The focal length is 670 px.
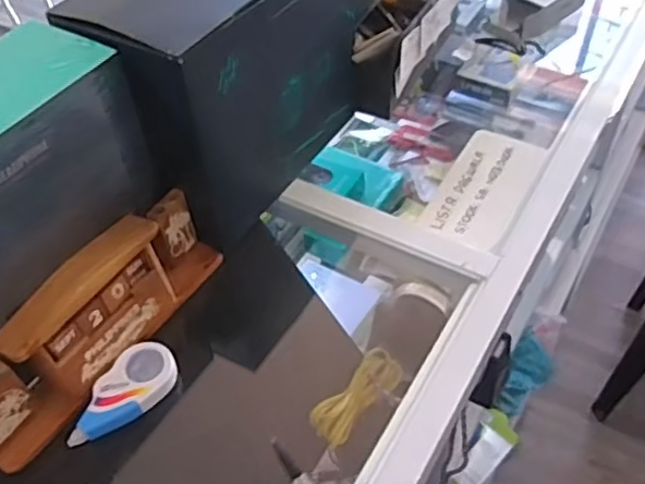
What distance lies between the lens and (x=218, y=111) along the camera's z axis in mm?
533

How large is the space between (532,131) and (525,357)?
0.473m

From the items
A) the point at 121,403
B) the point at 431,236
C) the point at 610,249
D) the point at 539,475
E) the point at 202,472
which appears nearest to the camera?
the point at 121,403

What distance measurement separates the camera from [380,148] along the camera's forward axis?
1059 mm

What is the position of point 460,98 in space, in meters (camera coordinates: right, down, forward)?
(0.231, -0.240, 1.120)

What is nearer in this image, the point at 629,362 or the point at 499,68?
the point at 499,68

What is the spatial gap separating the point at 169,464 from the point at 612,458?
3.561 feet

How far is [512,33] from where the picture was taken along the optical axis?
79.1cm

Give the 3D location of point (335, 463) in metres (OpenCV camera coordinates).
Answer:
(0.013, 0.234, 0.708)

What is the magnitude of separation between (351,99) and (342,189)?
208mm

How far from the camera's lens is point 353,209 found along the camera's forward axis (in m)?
0.630

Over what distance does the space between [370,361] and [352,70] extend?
310mm

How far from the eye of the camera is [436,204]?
647 mm

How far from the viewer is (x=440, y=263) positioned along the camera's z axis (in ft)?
1.896

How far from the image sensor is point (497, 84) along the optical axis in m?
1.112

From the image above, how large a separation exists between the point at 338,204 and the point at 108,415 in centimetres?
27.8

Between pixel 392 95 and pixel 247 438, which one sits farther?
pixel 247 438

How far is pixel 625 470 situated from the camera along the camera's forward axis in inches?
57.93

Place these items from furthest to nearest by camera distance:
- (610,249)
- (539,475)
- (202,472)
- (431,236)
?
(610,249) > (539,475) > (202,472) > (431,236)

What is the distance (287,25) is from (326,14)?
60 millimetres

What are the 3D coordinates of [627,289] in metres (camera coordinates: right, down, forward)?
(0.800, 0.124, 1.758)

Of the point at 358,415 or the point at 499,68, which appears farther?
the point at 499,68

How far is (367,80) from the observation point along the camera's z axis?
26.91 inches
